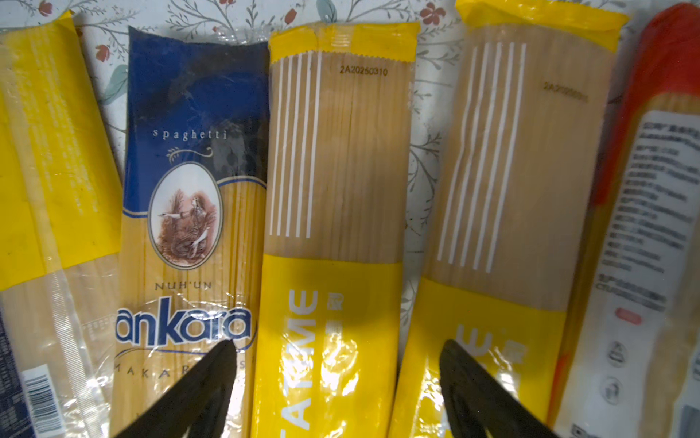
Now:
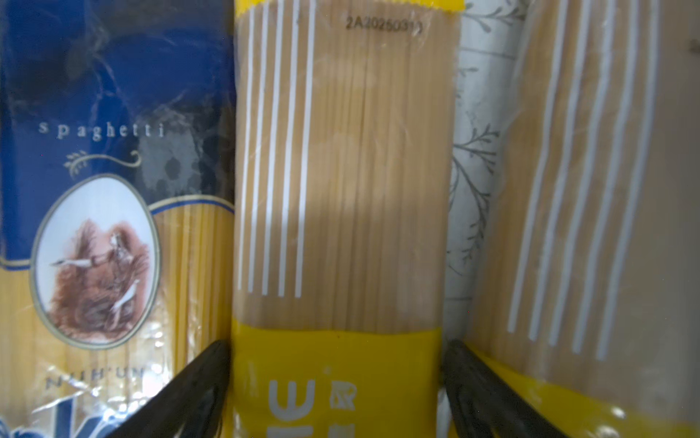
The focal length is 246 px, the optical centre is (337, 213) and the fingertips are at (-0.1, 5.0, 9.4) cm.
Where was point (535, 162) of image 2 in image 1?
[456, 155]
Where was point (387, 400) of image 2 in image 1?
[363, 304]
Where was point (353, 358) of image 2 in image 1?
[342, 277]
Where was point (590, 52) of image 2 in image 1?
[486, 88]
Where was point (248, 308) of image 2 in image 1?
[276, 245]
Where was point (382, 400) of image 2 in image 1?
[360, 304]
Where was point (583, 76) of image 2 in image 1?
[482, 102]
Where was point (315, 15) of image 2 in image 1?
[321, 65]
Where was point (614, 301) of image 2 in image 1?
[495, 239]
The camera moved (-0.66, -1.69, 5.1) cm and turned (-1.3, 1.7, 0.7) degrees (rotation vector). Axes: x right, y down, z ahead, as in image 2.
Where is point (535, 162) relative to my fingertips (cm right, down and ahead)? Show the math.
Same point in image 1: (456, 155)
Lens distortion: small
Without the rotation = (456, 155) rotated by (1.3, -1.7, -0.7) degrees = (447, 149)
Disparity in x = 447 − 535 = -88 px
Pixels from centre = 447 − 337 = 110 px
Depth = (focal length × move right − pixels from centre × move ahead) / disparity = (246 × (-0.66) − 110 × 5.1) / (-88) = (-162.36 − 561) / (-88) = -723.36 / (-88) = 8.2 cm
Right of the camera = (x − centre x) × depth / focal length = (535 − 337) × 8.2 / 246 = 6.6 cm
Down from the camera = (y − centre y) × depth / focal length = (162 − 213) × 8.2 / 246 = -1.7 cm
Offset = (right, down, depth) − fingertips = (6.6, -1.7, 8.2) − (-0.1, 5.0, 9.4) = (6.7, -6.7, -1.2) cm
Between the fingers? no
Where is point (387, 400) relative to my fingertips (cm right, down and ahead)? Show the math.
Same point in image 1: (363, 304)
Lens distortion: small
Without the rotation = (363, 304) rotated by (1.3, -1.7, -0.7) degrees = (357, 297)
Disparity in y = 297 − 400 = -103 px
Pixels from centre = 297 − 213 = 84 px
Depth = (focal length × move down − pixels from centre × move ahead) / disparity = (246 × (-1.69) − 84 × 5.1) / (-103) = (-415.74 − 428.4) / (-103) = -844.14 / (-103) = 8.2 cm
Right of the camera ≈ 1.7 cm
Down from the camera ≈ 5.8 cm
Offset = (right, down, depth) − fingertips = (1.7, 5.8, 8.2) − (-0.1, 5.0, 9.4) = (1.8, 0.8, -1.2) cm
Between the fingers? yes
